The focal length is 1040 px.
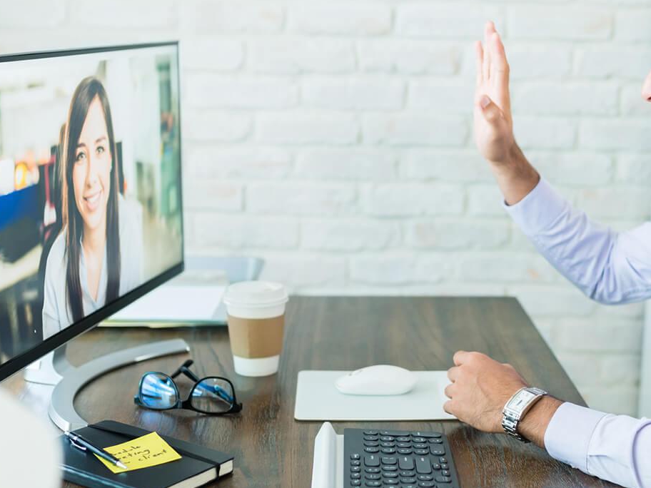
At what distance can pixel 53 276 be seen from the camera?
124cm

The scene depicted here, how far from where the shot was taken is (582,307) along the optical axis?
242cm

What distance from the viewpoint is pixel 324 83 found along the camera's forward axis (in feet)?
7.63

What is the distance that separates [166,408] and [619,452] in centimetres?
56

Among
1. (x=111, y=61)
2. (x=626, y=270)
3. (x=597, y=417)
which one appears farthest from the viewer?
(x=626, y=270)

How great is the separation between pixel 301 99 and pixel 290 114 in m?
0.04

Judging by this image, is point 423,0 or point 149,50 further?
point 423,0

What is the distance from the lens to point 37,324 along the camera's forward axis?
3.95 ft

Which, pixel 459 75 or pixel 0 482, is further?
pixel 459 75

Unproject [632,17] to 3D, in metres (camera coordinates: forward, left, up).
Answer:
(2.27, -0.69, 0.51)

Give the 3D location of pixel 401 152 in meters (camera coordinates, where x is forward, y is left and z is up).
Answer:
(2.35, -0.17, 0.21)

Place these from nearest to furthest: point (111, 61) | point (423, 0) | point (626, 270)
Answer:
point (111, 61), point (626, 270), point (423, 0)

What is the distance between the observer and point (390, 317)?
1747mm

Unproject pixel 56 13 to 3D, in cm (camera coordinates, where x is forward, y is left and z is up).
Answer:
(230, 57, 49)

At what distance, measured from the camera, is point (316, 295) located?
2.09 m

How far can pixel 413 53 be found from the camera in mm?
2307

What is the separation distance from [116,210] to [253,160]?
972mm

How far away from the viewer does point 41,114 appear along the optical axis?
1.19m

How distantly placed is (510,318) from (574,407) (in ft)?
1.99

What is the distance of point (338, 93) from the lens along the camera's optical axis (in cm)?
233

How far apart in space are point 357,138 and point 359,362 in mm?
940

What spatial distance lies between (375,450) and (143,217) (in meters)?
0.56
